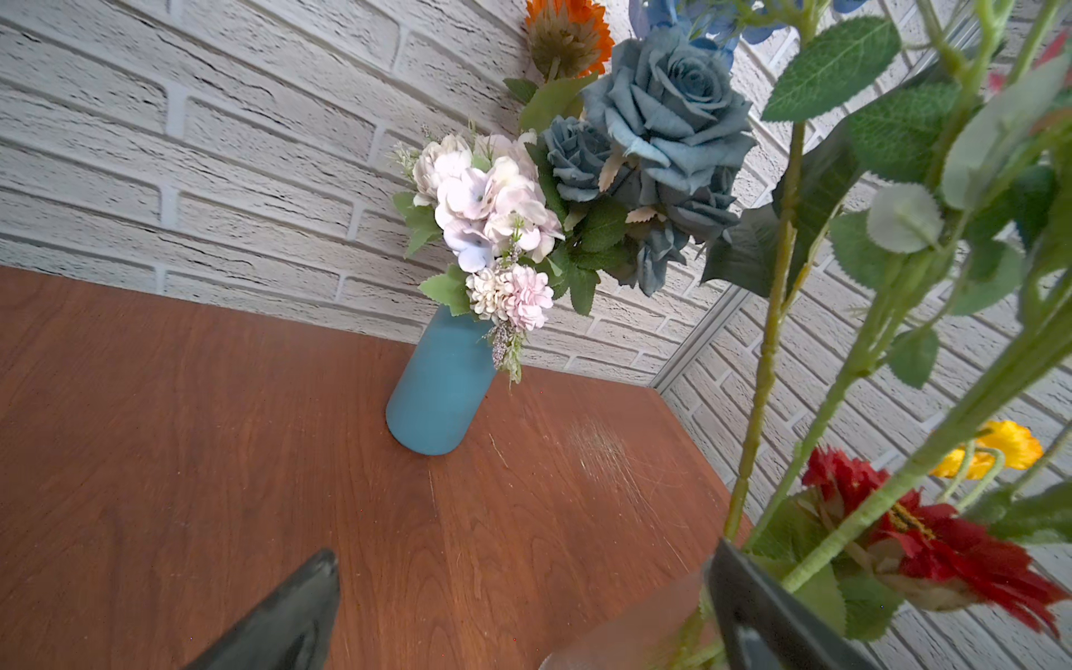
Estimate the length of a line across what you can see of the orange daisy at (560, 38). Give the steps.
True size ≈ 7.9 cm
Edges: (529, 41), (609, 34)
Size in pixels = √((609 - 529)² + (41 - 34)²) = 80 px
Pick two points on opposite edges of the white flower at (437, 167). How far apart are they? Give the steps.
True size ≈ 4.9 cm
Edges: (417, 189), (464, 139)
Size in pixels = √((464 - 417)² + (189 - 139)²) = 69 px
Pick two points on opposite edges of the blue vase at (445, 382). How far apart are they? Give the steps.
True size ≈ 8.7 cm
Edges: (407, 363), (481, 401)
Size in pixels = √((481 - 407)² + (401 - 363)²) = 83 px
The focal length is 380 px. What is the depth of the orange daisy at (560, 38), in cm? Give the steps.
Depth = focal length · true size / size in pixels = 380 · 7.9 / 80 = 37.5 cm
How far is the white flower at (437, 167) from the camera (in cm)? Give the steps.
Depth = focal length · true size / size in pixels = 380 · 4.9 / 69 = 27.0 cm
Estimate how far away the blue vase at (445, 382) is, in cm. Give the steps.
Depth = focal length · true size / size in pixels = 380 · 8.7 / 83 = 39.8 cm
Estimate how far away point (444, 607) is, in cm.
33.6
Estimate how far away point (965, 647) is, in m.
0.49
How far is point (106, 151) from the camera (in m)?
0.36
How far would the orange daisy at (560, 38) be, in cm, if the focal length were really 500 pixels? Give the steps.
Depth = focal length · true size / size in pixels = 500 · 7.9 / 80 = 49.4 cm
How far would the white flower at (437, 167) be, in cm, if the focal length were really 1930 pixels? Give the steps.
Depth = focal length · true size / size in pixels = 1930 · 4.9 / 69 = 137.1 cm
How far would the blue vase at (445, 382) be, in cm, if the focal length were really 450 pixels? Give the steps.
Depth = focal length · true size / size in pixels = 450 · 8.7 / 83 = 47.2 cm
